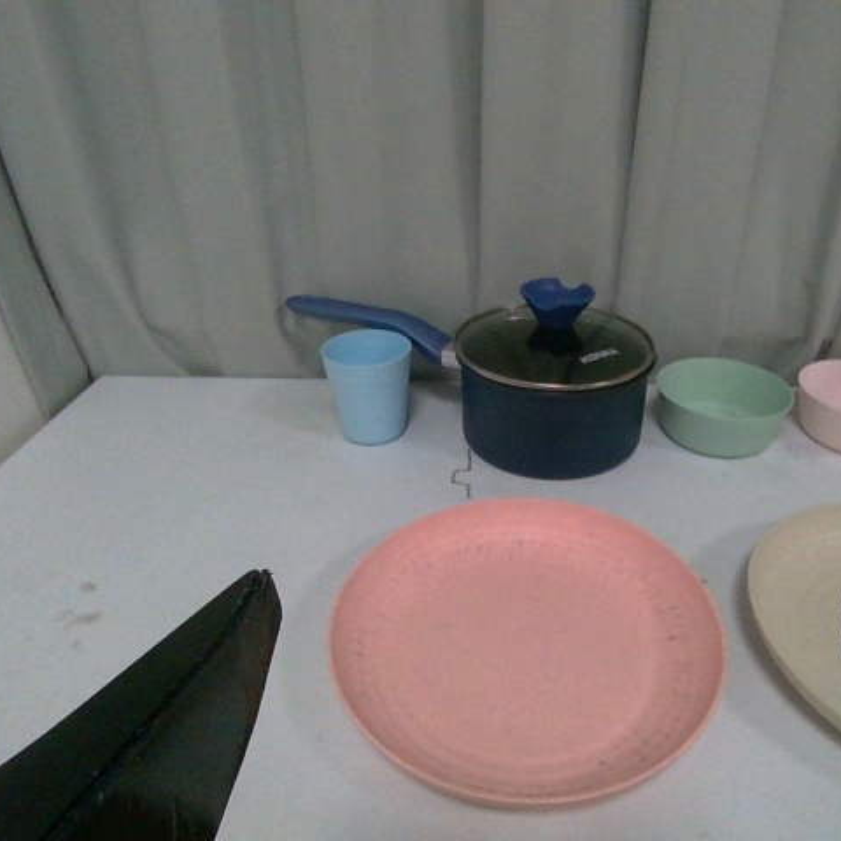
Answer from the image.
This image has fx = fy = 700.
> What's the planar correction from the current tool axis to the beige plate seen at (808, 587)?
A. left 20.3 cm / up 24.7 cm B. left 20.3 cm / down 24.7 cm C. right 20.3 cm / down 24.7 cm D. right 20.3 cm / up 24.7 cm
C
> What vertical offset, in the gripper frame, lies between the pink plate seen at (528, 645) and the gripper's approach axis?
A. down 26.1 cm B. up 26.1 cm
A
